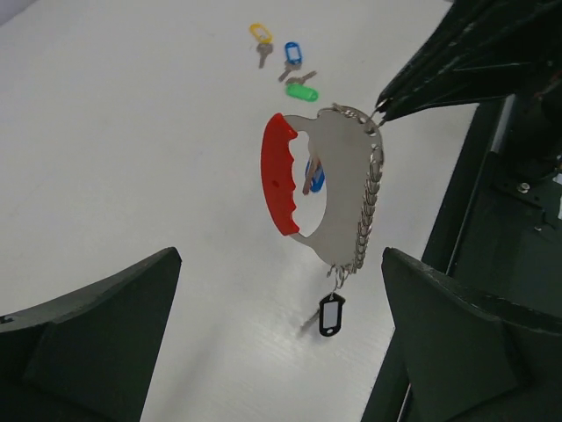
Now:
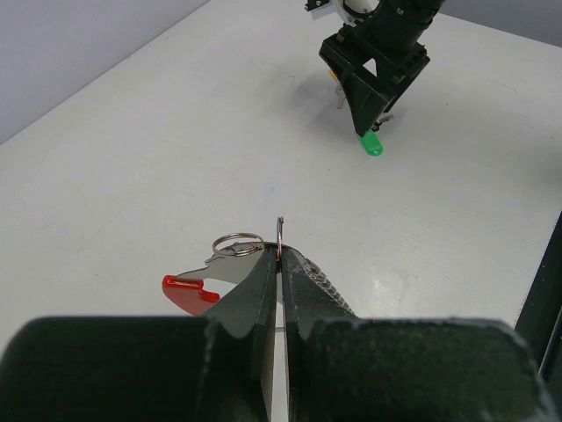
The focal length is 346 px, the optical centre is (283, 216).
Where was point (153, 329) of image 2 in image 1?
on the gripper
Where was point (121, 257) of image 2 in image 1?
[46, 233]
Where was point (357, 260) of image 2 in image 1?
hidden
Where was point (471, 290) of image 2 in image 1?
[386, 232]
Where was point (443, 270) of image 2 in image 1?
hidden
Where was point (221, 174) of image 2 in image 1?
[146, 140]
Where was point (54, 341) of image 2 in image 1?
on the gripper
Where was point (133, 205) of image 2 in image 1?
[51, 178]
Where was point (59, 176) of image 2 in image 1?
out of view
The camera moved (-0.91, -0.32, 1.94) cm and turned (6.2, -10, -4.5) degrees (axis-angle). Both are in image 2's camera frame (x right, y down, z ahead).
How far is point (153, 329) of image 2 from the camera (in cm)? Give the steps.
Same point in image 1: it moves with the camera, so can't triangulate
Depth: about 3.4 cm
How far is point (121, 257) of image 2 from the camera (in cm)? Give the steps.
Same point in image 1: (46, 233)
Lens distortion: small
Corrected for the turn = (46, 233) rotated by (-6.2, 10, 4.5) degrees = (123, 253)
Shift in y = 253 - 257 = -4 px, too small to triangulate
Depth: about 40.5 cm
